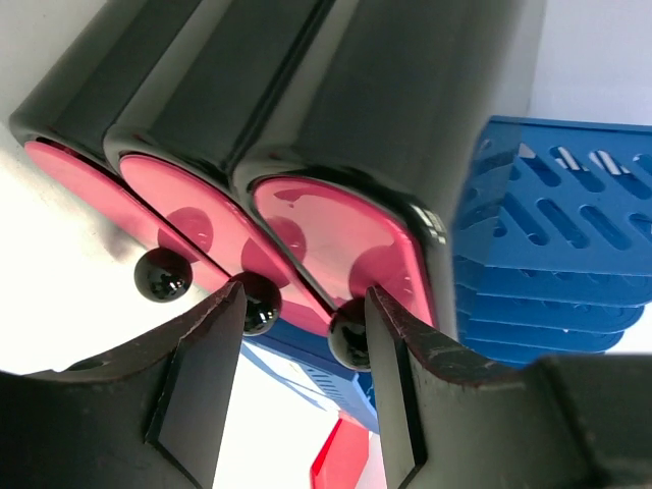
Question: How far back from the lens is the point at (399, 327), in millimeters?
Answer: 99

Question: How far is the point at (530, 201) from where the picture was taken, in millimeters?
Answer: 302

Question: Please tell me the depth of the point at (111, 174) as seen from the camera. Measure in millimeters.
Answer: 156

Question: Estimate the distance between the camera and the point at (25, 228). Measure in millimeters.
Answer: 186

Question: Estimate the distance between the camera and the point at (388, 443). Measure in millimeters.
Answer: 100

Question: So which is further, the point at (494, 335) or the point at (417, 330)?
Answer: point at (494, 335)

